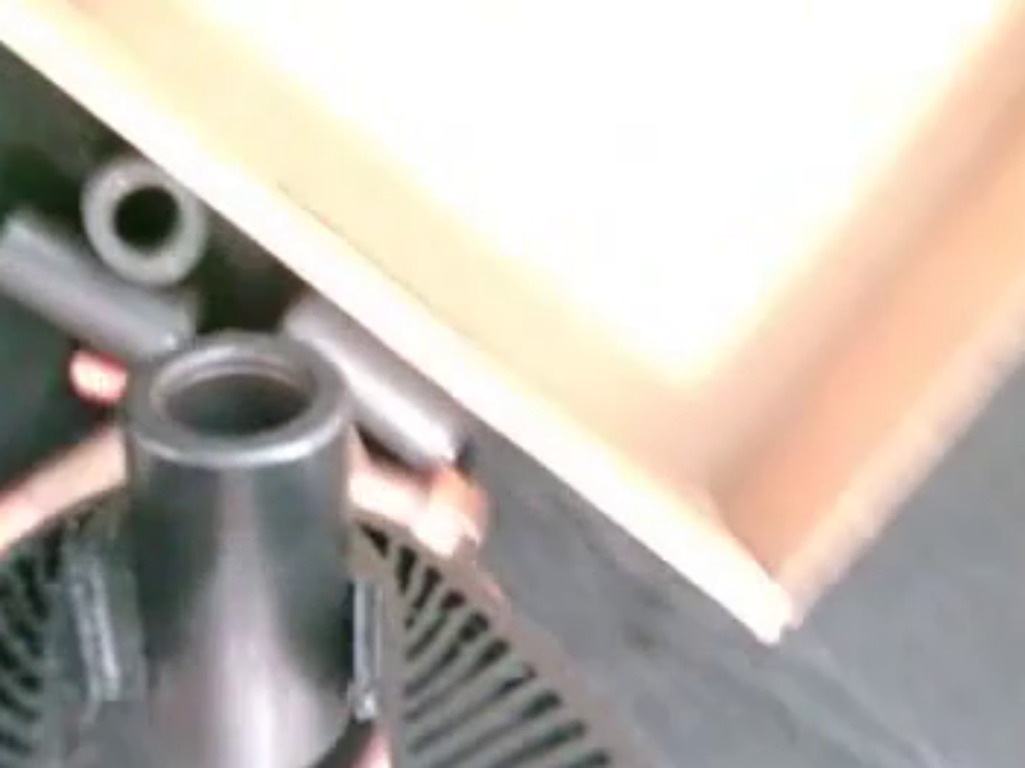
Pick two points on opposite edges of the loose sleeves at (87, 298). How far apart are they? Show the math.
Actual size ≈ 1.4 cm
Edge pixels: (68, 334), (105, 268)
Apparent size = √((105 - 68)² + (334 - 268)²) = 76 px
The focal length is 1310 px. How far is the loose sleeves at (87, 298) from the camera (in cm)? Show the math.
Distance from the camera = focal length × actual size / apparent size = 1310 × 1.4 / 76 = 24.1 cm
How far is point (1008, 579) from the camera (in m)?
0.258
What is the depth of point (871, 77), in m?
0.241
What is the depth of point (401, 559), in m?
0.131
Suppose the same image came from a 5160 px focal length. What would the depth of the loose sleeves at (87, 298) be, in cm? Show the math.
Distance from the camera = focal length × actual size / apparent size = 5160 × 1.4 / 76 = 95.1 cm
